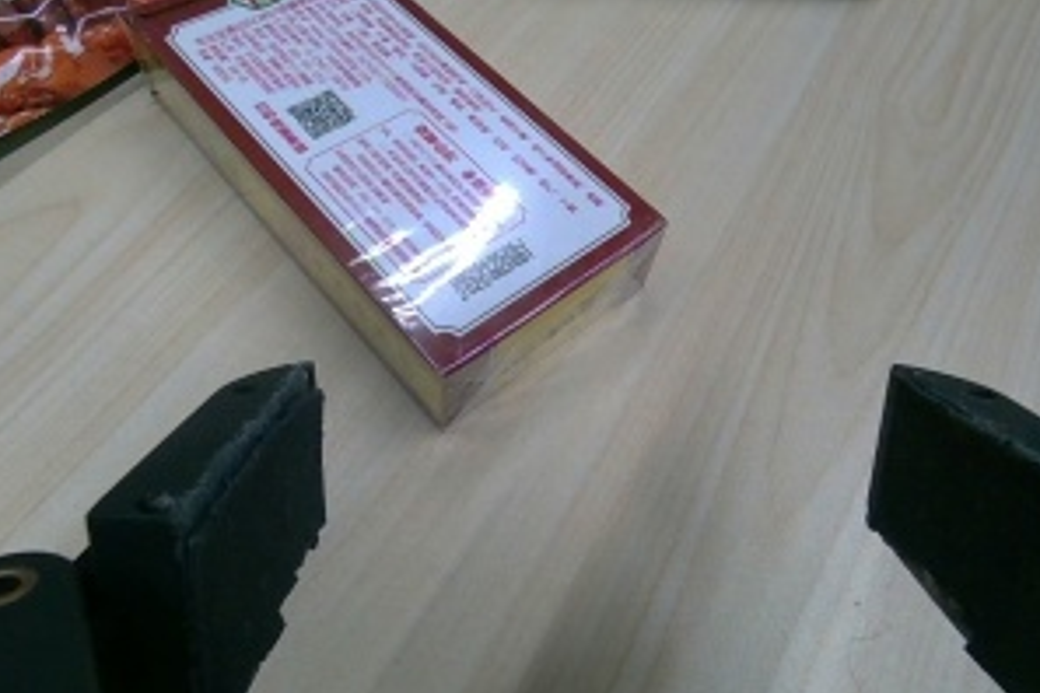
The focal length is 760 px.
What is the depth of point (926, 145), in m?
0.210
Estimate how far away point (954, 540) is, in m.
0.082
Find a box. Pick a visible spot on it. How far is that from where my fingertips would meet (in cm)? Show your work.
Where the fingertips would meet: pixel (597, 411), depth ~ 11.4 cm
Box: pixel (467, 232), depth ~ 14.9 cm
Ahead = object depth - fingertip depth = 14.9 - 11.4 = 3.5 cm
Right of the fingertips ~ -2.2 cm
Down from the fingertips ~ -3.3 cm
Straight-line distance = sqrt(ahead**2 + right**2 + down**2) = sqrt(3.5**2 + (-2.2)**2 + (-3.3)**2) = 5.3 cm
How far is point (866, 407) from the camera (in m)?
0.165
